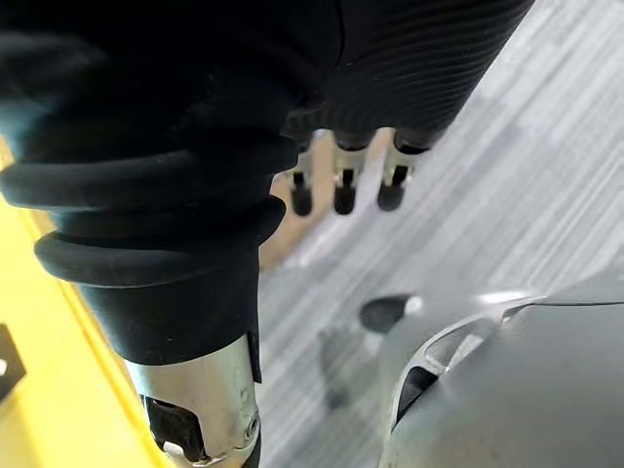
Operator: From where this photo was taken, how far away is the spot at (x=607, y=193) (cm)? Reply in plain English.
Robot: The spot at (x=607, y=193) lies at roughly 52.2 centimetres from the camera.
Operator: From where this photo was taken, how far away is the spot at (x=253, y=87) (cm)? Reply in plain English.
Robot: The spot at (x=253, y=87) lies at roughly 5.2 centimetres from the camera.
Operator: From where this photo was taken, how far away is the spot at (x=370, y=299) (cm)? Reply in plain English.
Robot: The spot at (x=370, y=299) lies at roughly 53.3 centimetres from the camera.
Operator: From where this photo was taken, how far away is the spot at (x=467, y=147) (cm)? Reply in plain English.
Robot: The spot at (x=467, y=147) lies at roughly 57.9 centimetres from the camera.
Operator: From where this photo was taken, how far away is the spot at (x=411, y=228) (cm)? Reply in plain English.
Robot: The spot at (x=411, y=228) lies at roughly 55.6 centimetres from the camera.
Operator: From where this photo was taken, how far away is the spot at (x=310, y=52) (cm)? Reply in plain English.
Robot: The spot at (x=310, y=52) lies at roughly 5.6 centimetres from the camera.
